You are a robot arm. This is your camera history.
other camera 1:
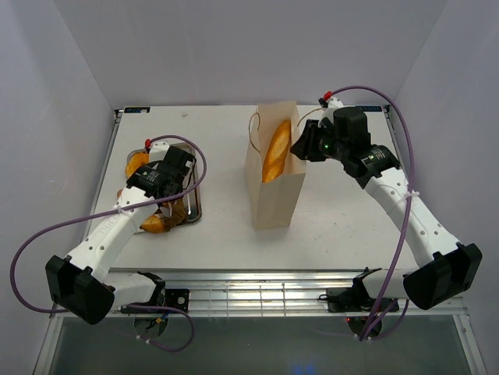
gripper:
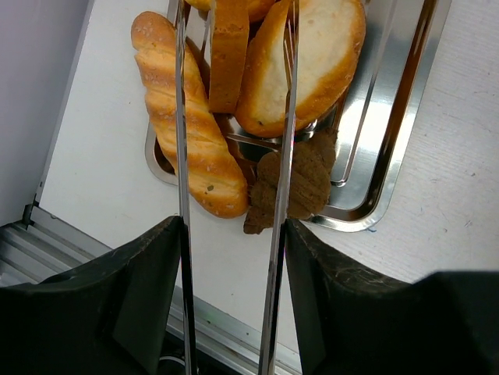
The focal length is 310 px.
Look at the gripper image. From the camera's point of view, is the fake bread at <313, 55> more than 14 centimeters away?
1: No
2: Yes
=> 2
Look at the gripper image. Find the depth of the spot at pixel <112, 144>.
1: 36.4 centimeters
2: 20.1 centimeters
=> 1
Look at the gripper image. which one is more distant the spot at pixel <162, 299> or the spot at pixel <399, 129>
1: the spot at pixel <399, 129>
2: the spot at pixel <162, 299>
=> 1
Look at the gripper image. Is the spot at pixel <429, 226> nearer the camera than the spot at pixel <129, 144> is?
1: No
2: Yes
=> 2
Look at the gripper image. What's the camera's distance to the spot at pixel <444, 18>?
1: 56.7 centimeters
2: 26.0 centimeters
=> 2
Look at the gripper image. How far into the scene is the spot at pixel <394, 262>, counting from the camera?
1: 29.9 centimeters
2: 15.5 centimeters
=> 1
